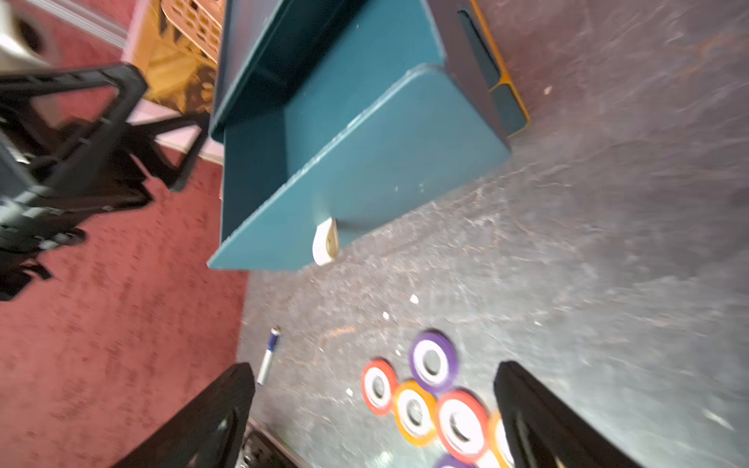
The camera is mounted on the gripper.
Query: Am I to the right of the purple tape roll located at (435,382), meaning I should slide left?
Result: no
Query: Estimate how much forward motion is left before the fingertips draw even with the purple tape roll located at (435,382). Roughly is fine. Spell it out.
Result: one hundred fourteen millimetres
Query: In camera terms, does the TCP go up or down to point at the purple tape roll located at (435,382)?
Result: down
